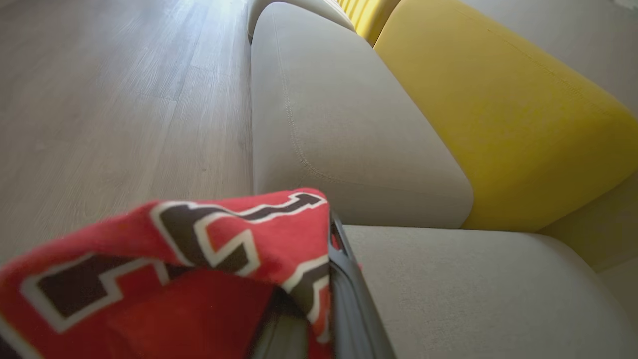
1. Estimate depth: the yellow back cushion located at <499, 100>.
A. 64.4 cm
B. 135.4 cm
A.
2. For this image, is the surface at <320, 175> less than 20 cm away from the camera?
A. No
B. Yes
A.
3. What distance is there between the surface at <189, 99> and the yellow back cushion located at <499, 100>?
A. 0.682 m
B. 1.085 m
B.
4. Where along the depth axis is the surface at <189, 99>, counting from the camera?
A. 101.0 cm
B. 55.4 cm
A.
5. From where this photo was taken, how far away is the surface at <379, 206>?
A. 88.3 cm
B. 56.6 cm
B.
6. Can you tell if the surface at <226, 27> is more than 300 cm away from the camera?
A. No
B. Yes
A.
